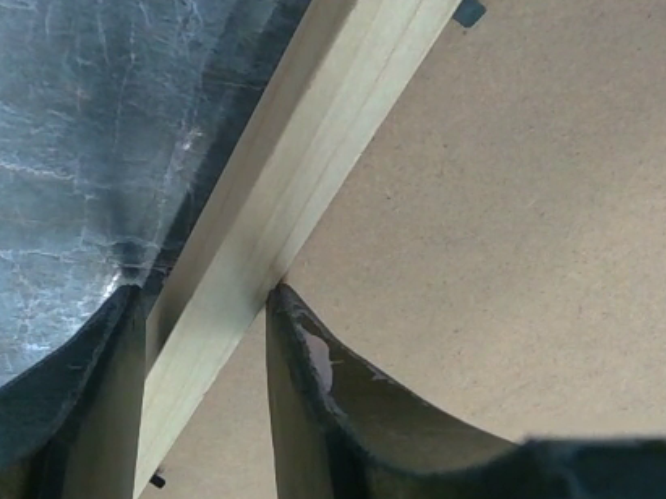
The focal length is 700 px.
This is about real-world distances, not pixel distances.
Input: how far between point (559, 174) and point (8, 209)
Tell me briefly.
Output: From point (559, 174) to point (8, 209) it is 11.3 centimeters.
Input: Tell me the distance between point (217, 183) and point (462, 318). Use a full sentence.
Output: Taking depth into account, point (217, 183) and point (462, 318) are 7.7 centimeters apart.
Input: Please give distance of point (587, 353) from point (264, 443). Use a full sentence.
Output: The segment joining point (587, 353) and point (264, 443) has a length of 8.9 centimeters.
Input: Which has the larger depth value, point (8, 209) or point (264, 443)? Use a full sentence.
Output: Of point (8, 209) and point (264, 443), the one sitting further away is point (264, 443).
Input: From the camera's point of view, is point (559, 174) more than 7 centimeters away? Yes or no?
Output: Yes
Input: Depth reading at point (217, 183)? Tell me briefly.
Output: Point (217, 183) lies at roughly 13.4 centimeters from the camera.
Input: Point (462, 318) farther than point (538, 44) by? Tell me briefly.
Output: Depth-wise, point (462, 318) exceeds point (538, 44) by 4.9 centimeters.
Input: What depth does the camera see point (587, 353) at? Use a full sentence.
Output: The estimated depth of point (587, 353) from the camera is 20.1 centimeters.
